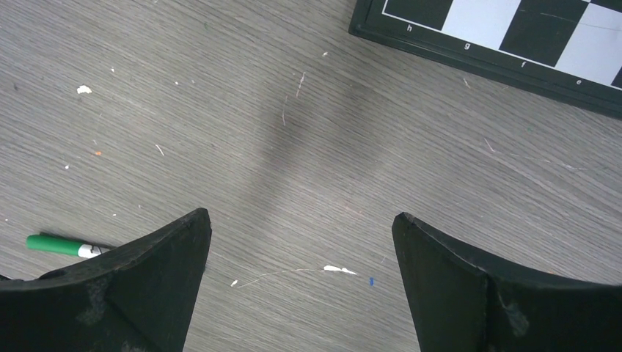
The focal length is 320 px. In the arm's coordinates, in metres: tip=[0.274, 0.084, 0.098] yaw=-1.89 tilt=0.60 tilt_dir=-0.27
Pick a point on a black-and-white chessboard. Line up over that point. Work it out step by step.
Black-and-white chessboard: at (540, 44)
Spot straight below the gripper: (306, 172)
Offset right in the picture: about 0.135 m
Offset up in the picture: about 0.085 m
Picture right, in the arm's axes = (cos(yaw), sin(yaw)) = (cos(-1.89), sin(-1.89)) = (-0.314, -0.949)
Picture up, in the arm's axes = (-sin(yaw), cos(yaw)) = (0.949, -0.314)
Move = offset right * picture right + offset up * picture up = 0.135 * (-0.314, -0.949) + 0.085 * (0.949, -0.314) = (0.038, -0.155) m
Target = tip + move = (0.274, 0.084) + (0.038, -0.155) = (0.312, -0.071) m
Length of the move = sqrt(0.038^2 + (-0.155)^2) = 0.160 m
Lined up already (within 0.02 m)? 0.160 >= 0.02, so no
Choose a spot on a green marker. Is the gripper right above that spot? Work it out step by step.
Green marker: at (39, 242)
Spot straight below the gripper: (306, 172)
Offset right in the picture: about -0.216 m
Offset up in the picture: about -0.059 m
Picture right, in the arm's axes = (cos(yaw), sin(yaw)) = (cos(-1.89), sin(-1.89)) = (-0.314, -0.949)
Picture up, in the arm's axes = (-sin(yaw), cos(yaw)) = (0.949, -0.314)
Move = offset right * picture right + offset up * picture up = -0.216 * (-0.314, -0.949) + (-0.059) * (0.949, -0.314) = (0.012, 0.224) m
Target = tip + move = (0.274, 0.084) + (0.012, 0.224) = (0.286, 0.308) m
Length of the move = sqrt(0.012^2 + 0.224^2) = 0.224 m
Lined up (within 0.02 m)? 0.224 >= 0.02, so no
